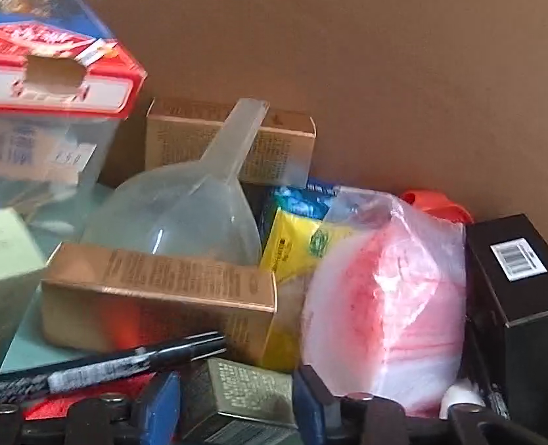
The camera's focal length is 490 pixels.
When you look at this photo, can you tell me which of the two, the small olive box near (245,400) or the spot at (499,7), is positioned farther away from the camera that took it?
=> spot at (499,7)
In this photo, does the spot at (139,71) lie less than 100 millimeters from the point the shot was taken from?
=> No.
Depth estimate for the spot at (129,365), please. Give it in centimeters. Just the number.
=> 14.8
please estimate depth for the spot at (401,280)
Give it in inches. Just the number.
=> 7.1
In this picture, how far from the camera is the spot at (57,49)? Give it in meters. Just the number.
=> 0.135
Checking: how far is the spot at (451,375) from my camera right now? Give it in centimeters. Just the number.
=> 22.3
